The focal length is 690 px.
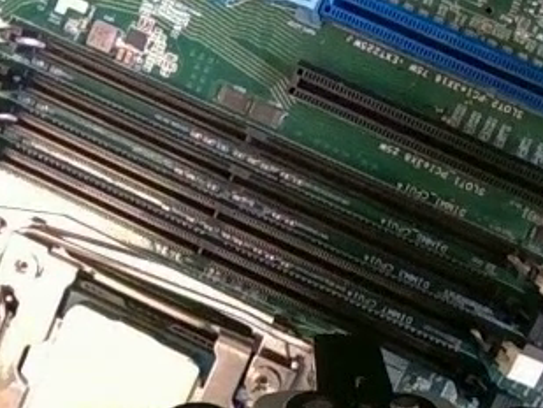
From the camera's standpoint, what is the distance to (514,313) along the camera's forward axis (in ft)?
0.523

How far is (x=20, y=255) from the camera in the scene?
0.182 meters

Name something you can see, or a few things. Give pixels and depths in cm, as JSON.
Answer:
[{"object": "cpu", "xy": [104, 375], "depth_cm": 18.0}]

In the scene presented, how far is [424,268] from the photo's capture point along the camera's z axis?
168 millimetres

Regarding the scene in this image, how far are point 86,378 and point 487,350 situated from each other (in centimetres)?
10.1

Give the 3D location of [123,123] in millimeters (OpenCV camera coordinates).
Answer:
(-37, -20, 176)

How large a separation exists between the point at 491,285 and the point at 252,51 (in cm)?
8.2

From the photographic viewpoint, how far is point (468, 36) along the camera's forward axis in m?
0.156

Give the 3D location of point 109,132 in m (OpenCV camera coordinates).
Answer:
(-0.041, -0.018, 0.176)

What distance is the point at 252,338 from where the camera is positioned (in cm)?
17.7

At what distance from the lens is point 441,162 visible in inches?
6.47

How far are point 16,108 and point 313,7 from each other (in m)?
0.080

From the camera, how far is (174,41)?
17.4cm

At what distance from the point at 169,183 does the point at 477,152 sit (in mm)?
75

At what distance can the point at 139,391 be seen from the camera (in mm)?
179
